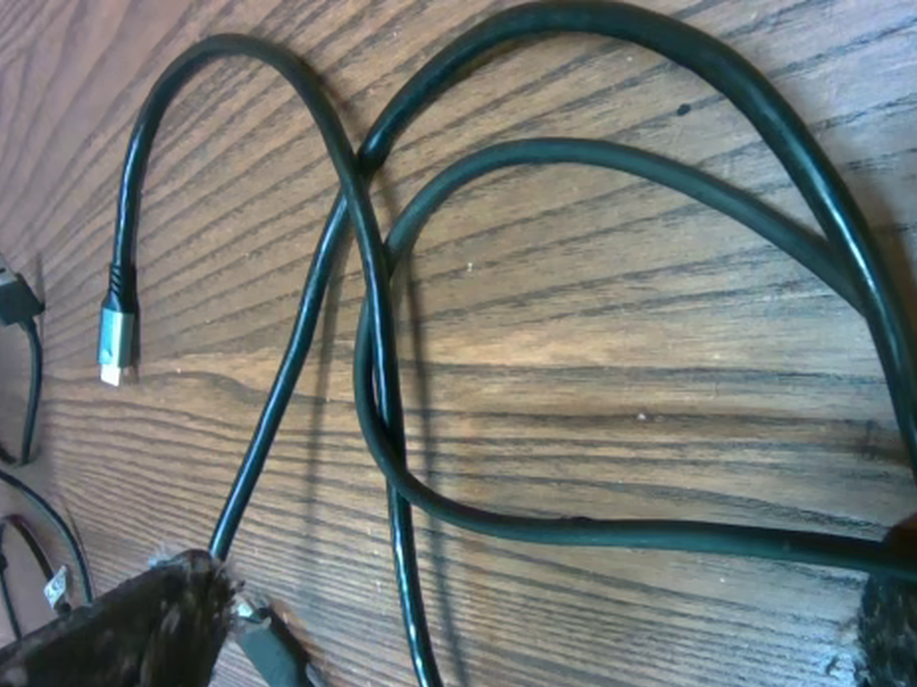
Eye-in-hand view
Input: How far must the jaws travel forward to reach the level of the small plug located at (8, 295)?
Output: 18.3 cm
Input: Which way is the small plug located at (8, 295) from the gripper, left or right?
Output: left
